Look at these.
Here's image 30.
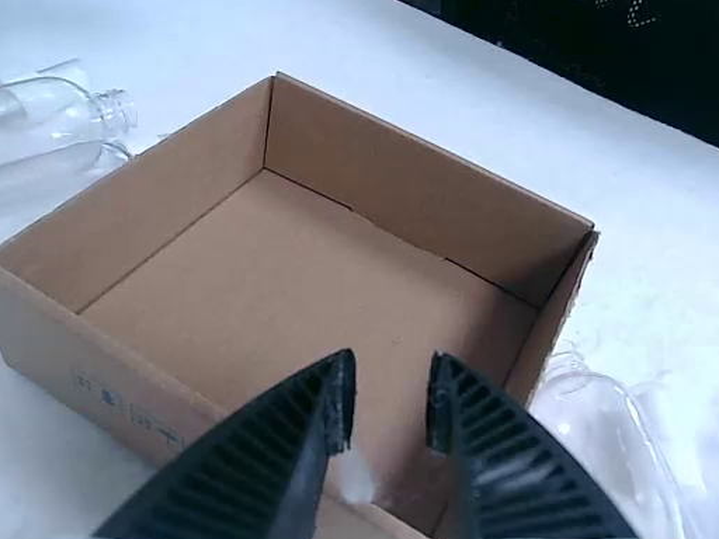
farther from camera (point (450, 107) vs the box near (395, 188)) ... point (450, 107)
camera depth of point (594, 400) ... 26 centimeters
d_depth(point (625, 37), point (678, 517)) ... 29 centimeters
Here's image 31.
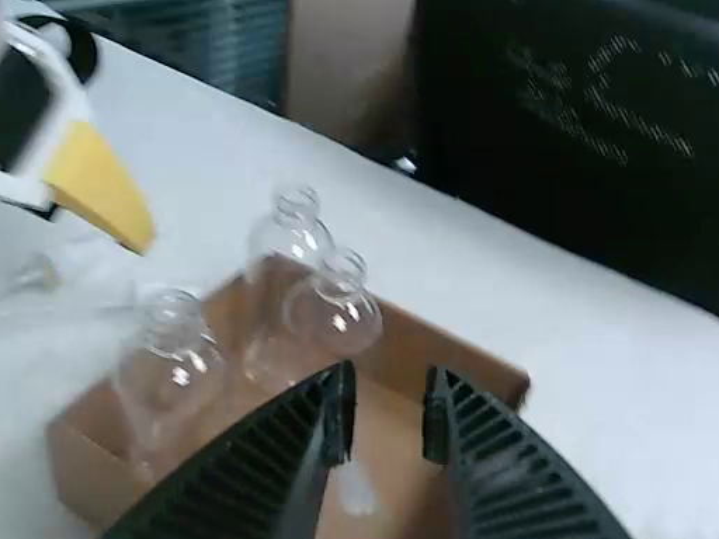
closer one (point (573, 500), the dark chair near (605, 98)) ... point (573, 500)
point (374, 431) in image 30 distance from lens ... 22 centimeters
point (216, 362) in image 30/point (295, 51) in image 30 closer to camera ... point (216, 362) in image 30
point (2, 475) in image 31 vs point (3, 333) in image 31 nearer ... point (2, 475) in image 31
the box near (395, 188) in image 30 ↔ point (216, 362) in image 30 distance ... 11 centimeters
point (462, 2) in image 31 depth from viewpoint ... 54 centimeters
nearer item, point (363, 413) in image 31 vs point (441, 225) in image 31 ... point (363, 413) in image 31
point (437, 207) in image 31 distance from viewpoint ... 53 centimeters
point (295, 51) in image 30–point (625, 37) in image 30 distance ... 29 centimeters
